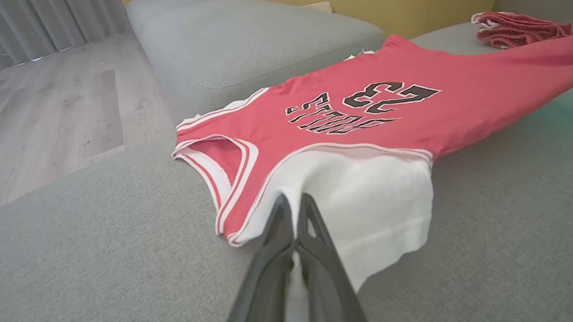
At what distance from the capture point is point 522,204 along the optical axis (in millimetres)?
216

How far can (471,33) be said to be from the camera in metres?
0.531

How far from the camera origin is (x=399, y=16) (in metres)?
0.776

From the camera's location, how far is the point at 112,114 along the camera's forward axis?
1424mm

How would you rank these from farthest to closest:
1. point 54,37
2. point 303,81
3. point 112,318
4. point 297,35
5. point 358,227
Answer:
point 54,37 → point 297,35 → point 303,81 → point 112,318 → point 358,227

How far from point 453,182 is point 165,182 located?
0.944 ft

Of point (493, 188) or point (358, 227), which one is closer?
point (358, 227)

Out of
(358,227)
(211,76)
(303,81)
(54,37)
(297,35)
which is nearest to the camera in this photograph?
(358,227)

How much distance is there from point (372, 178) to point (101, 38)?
380.9cm

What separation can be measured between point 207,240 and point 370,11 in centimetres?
88.2

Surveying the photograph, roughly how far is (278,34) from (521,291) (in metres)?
0.732

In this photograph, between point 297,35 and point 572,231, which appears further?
point 297,35

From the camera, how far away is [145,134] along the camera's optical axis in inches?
47.03

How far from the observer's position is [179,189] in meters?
0.290

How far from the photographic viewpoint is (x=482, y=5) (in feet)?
2.535

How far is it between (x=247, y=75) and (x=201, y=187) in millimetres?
411

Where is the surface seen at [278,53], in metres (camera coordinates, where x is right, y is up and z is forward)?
(-0.019, 0.256, 0.678)

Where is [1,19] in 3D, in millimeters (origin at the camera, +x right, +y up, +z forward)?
(-2701, 1346, 2600)

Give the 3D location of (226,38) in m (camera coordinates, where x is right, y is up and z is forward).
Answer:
(-0.164, 0.336, 0.783)

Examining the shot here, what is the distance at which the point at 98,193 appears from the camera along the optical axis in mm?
317

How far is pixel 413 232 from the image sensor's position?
15.3 cm

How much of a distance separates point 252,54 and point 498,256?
63.1 cm
